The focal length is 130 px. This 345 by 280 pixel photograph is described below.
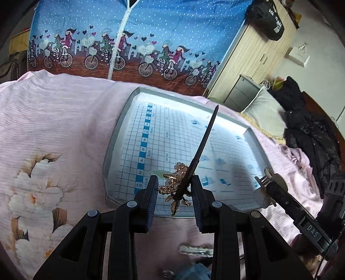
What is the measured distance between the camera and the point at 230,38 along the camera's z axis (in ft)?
2.209

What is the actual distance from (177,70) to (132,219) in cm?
92.5

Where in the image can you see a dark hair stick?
(197, 156)

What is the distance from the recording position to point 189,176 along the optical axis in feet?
0.371

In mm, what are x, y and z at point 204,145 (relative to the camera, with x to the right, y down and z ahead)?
(33, 1, 140)

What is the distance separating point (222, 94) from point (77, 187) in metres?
1.295

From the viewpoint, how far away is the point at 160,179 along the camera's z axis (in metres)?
0.179

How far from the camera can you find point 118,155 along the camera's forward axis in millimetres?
177

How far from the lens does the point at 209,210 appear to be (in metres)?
0.072

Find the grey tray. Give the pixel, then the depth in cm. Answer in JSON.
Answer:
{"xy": [112, 151], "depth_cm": 15.9}

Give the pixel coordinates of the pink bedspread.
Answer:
(54, 120)

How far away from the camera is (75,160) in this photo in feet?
0.454

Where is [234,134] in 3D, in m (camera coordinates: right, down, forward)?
(0.175, -0.031, 0.351)

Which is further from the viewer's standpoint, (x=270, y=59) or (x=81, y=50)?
(x=270, y=59)

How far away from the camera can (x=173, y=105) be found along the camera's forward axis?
0.305 m

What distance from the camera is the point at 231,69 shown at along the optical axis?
37.15 inches

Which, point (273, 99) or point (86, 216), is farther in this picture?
point (273, 99)

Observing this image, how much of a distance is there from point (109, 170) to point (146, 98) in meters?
0.197

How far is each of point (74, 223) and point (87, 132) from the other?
13.2 cm

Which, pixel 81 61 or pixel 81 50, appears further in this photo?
pixel 81 61
